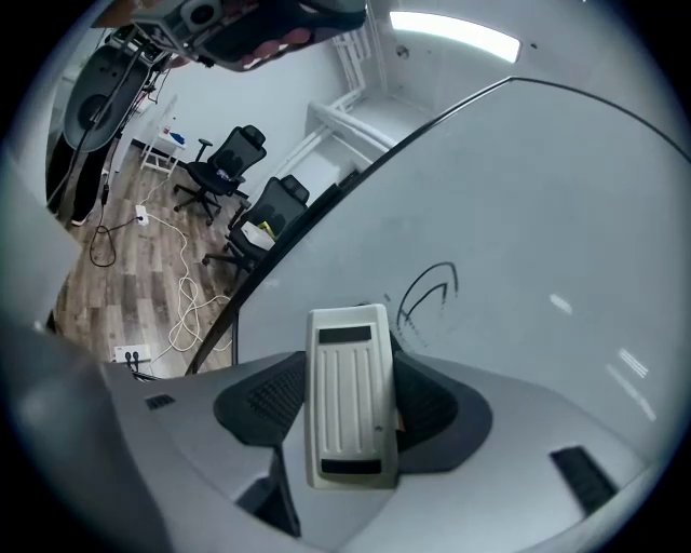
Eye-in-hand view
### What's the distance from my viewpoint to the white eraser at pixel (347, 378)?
81 millimeters, roughly.

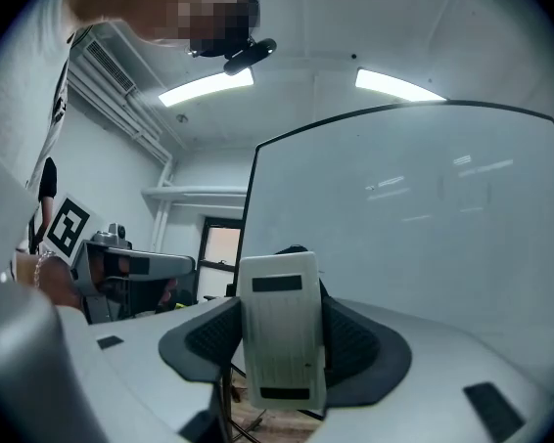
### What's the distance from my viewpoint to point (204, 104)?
1899 millimeters, roughly.

